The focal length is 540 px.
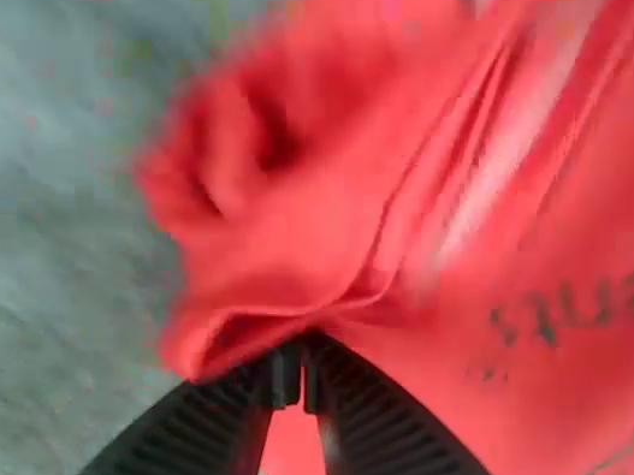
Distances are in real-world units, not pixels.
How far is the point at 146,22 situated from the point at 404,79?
0.207 ft

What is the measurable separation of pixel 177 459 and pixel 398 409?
4.0 cm

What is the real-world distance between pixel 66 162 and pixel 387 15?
0.311 ft

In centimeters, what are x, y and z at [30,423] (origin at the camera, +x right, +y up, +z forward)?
(-10.6, -6.9, 20.5)

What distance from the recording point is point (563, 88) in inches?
5.04

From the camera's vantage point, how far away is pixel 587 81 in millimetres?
128

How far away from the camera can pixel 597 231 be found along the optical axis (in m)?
0.14

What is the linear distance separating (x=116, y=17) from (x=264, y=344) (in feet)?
0.28

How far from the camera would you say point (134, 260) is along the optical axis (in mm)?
168

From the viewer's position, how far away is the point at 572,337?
0.16 meters

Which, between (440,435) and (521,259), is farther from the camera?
(521,259)

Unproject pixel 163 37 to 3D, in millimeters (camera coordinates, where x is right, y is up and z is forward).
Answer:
(-37, 48, 135)

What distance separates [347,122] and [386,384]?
2.49 inches

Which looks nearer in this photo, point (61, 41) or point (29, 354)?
point (61, 41)

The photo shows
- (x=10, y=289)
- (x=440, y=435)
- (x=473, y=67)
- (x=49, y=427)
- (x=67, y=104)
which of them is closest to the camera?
(x=440, y=435)

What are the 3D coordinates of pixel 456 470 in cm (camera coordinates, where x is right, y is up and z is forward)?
(2.2, -3.7, 8.5)

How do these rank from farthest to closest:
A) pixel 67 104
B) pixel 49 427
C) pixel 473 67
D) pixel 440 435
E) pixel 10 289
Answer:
1. pixel 49 427
2. pixel 10 289
3. pixel 67 104
4. pixel 473 67
5. pixel 440 435

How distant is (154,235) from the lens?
0.16 m

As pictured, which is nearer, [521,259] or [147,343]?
[521,259]

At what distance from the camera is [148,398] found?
196 mm

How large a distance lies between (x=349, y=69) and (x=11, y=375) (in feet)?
0.52

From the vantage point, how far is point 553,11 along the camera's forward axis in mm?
124

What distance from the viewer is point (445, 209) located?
14.2 cm
